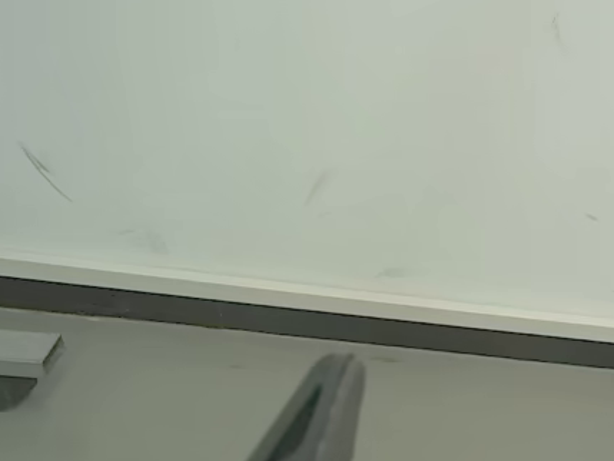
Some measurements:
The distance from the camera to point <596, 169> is 65.2 cm.
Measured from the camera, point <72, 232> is 81.0 cm away.
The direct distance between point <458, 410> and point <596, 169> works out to 28.8 cm.
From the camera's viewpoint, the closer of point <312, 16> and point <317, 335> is point <312, 16>.
